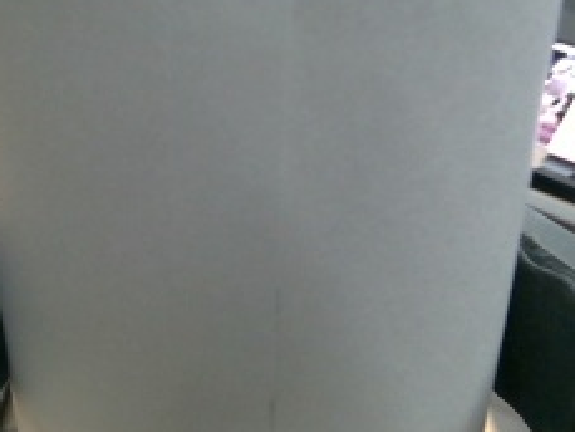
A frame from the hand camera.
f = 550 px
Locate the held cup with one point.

[264, 217]

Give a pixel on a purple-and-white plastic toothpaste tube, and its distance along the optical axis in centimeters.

There isn't a purple-and-white plastic toothpaste tube in this view.

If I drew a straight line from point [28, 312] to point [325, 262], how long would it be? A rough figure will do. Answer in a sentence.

The straight-line distance between point [28, 312] and point [325, 262] is 4 centimeters.

